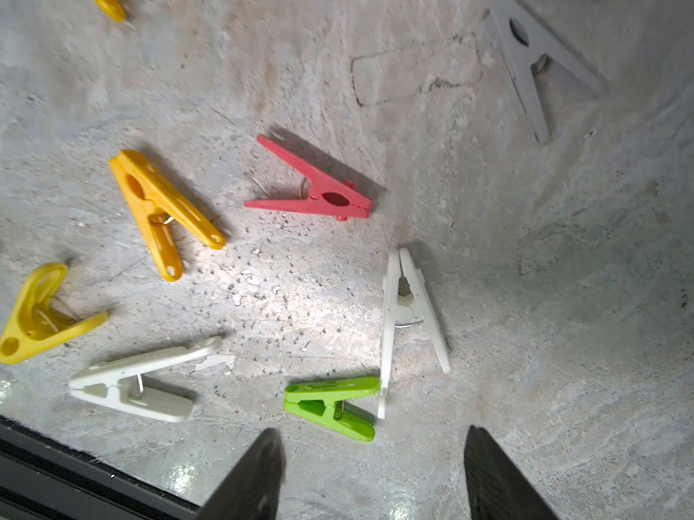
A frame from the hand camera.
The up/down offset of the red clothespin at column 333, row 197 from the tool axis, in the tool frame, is 44 millimeters up.
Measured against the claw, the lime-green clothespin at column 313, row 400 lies left.
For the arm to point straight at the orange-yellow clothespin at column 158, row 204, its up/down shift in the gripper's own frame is 42 millimeters up.
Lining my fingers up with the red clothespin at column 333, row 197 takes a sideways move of 15 millimeters to the left.
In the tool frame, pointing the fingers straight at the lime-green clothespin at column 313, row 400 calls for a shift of 28 millimeters to the left and 52 millimeters down.
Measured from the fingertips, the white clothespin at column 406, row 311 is 77 millimeters away.
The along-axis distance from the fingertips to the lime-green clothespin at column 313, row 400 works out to 62 millimeters.
